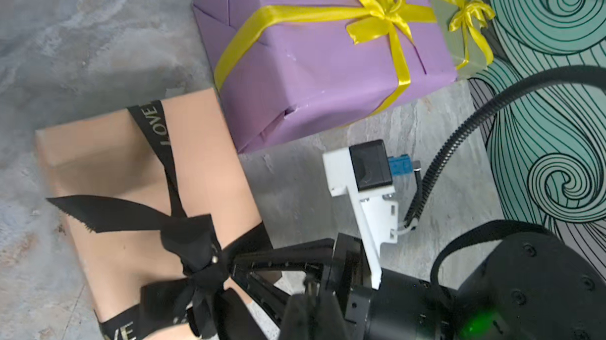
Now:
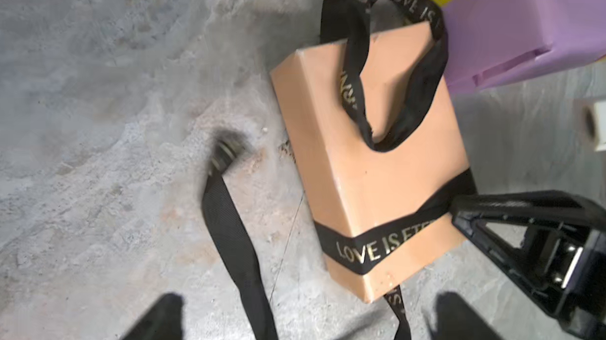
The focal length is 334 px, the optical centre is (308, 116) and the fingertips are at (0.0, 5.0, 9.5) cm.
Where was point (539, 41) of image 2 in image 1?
[286, 103]
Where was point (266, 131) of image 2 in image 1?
[38, 214]
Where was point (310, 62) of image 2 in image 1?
[52, 140]
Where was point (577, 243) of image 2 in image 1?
[317, 280]
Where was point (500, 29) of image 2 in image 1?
[263, 93]
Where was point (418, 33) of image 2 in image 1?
[201, 100]
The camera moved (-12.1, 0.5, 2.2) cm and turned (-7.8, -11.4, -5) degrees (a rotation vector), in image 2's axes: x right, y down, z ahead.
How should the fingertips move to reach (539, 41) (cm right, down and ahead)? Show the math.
Same point in image 1: (286, 103)
Lens distortion: small
Without the rotation = (286, 103) rotated by (7.8, 11.4, 5) degrees = (356, 58)
Parallax in x = 356 − 539 = -183 px
Pixels from centre = 356 − 308 = 48 px
Depth = (focal length × move right − pixels from centre × move ahead) / parallax = (334 × (-12.1) − 48 × 2.2) / (-183) = (-4041.4 − 105.6) / (-183) = -4147 / (-183) = 22.7 cm
Right of the camera ≈ 15.8 cm
Down from the camera ≈ -4.8 cm
From the fingertips = (right, down, depth) − fingertips = (15.8, -4.8, 22.7) − (0.0, 5.0, 9.5) = (15.8, -9.8, 13.2) cm
Between the fingers? no
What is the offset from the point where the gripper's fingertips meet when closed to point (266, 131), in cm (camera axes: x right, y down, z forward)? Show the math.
Same point in image 1: (38, 214)
Lens distortion: small
Without the rotation = (38, 214) rotated by (7.8, 11.4, 5) degrees = (134, 140)
Parallax in x = 134 − 266 = -132 px
Pixels from centre = 134 − 308 = -174 px
Depth = (focal length × move right − pixels from centre × move ahead) / parallax = (334 × (-12.1) − (-174) × 2.2) / (-132) = (-4041.4 − (-382.8)) / (-132) = -3658.6 / (-132) = 27.7 cm
Right of the camera = (x − centre x) × depth / focal length = (266 − 308) × 27.7 / 334 = -3.5 cm
Down from the camera = (y − centre y) × depth / focal length = (131 − 116) × 27.7 / 334 = 1.2 cm
From the fingertips = (right, down, depth) − fingertips = (-3.5, 1.2, 27.7) − (0.0, 5.0, 9.5) = (-3.5, -3.8, 18.2) cm
Between the fingers? no
